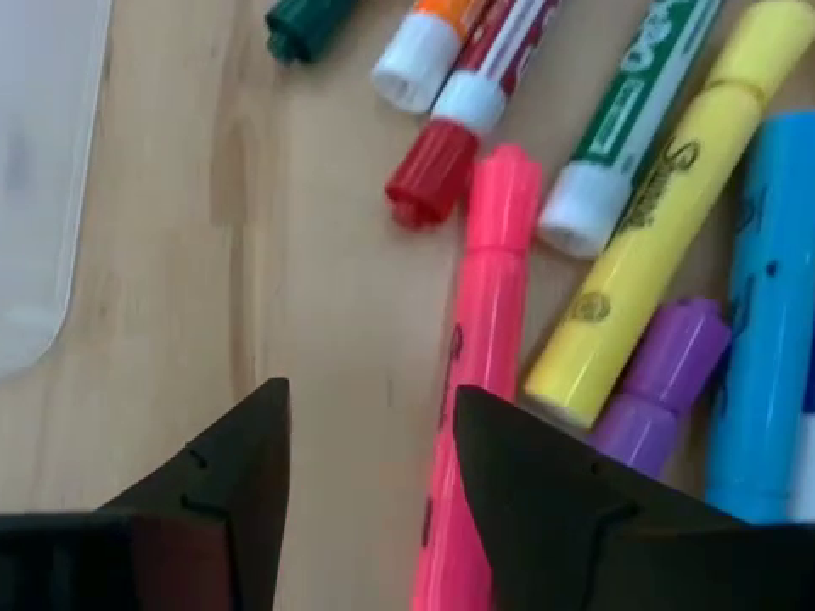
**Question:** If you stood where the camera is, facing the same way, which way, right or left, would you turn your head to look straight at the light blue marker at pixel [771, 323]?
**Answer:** right

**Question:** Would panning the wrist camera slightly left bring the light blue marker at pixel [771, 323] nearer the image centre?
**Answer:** no

